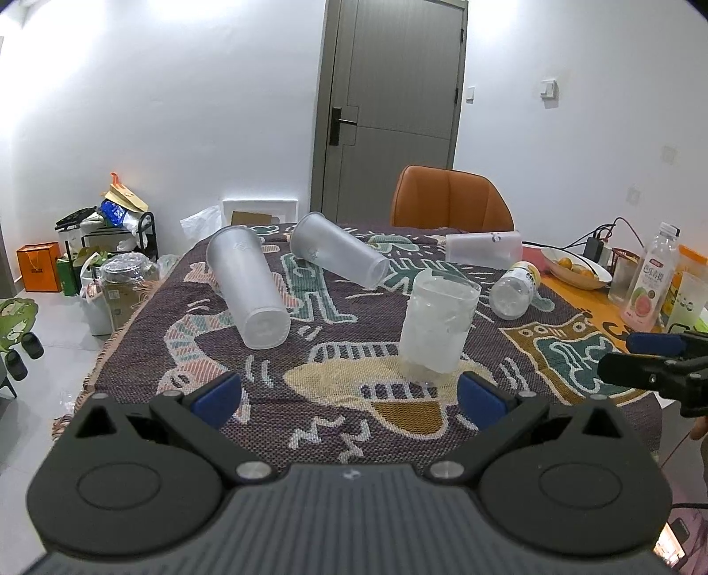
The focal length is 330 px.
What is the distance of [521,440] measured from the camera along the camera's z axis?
2.77 inches

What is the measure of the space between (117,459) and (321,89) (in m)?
1.947

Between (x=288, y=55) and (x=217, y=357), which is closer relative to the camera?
(x=217, y=357)

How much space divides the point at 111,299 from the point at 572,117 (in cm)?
204.4

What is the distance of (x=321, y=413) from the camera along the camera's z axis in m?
0.271

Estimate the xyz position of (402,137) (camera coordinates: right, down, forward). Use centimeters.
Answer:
(30.3, -94.2, 178.9)

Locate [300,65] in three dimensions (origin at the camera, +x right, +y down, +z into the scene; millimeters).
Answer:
(-284, -1284, 1496)

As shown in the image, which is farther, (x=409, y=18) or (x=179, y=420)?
(x=409, y=18)

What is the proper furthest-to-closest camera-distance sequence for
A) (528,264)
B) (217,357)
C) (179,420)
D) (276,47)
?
(276,47), (528,264), (217,357), (179,420)

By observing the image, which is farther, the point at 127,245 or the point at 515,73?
the point at 127,245

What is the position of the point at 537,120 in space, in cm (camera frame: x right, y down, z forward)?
(80.6, -75.9, 110.5)

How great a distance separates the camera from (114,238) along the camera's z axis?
5.159 feet

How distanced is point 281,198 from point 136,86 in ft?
3.940

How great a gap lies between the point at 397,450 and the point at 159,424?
8.34 inches

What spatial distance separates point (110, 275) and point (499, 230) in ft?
5.109

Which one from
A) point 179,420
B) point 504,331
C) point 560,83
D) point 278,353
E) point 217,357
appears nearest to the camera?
point 179,420

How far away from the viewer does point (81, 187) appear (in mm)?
1518

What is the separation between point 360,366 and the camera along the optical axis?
0.334 metres

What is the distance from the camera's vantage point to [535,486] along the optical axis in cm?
4.8

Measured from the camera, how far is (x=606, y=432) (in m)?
0.064

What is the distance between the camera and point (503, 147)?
4.553 feet

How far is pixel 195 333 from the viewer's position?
351 millimetres

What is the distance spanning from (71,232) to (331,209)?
5.500 feet
